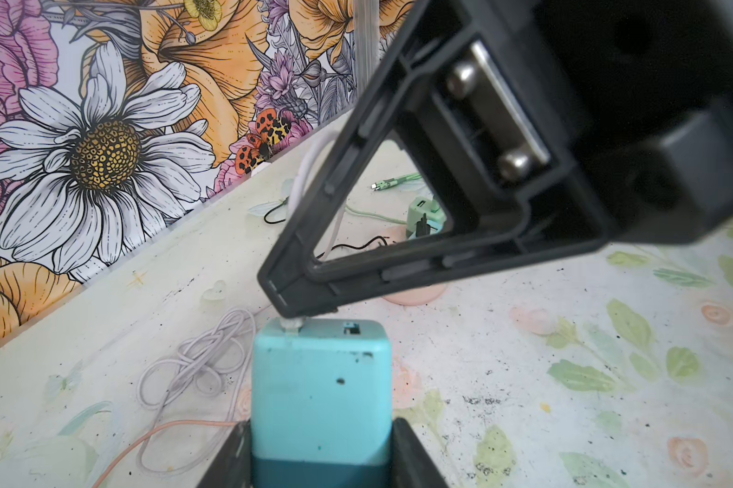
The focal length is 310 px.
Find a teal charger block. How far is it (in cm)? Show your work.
Position in the image: (321, 371)
Edges: (251, 409), (392, 413)
Apparent size = sqrt((392 - 251)**2 + (413 - 409)**2) = 141 px
Actual size ~ 3.9 cm
Distance = focal length * actual size / apparent size = 310 * 3.9 / 141 = 8.6 cm
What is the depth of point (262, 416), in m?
0.087
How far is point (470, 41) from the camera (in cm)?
6.2
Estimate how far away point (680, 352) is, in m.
0.292
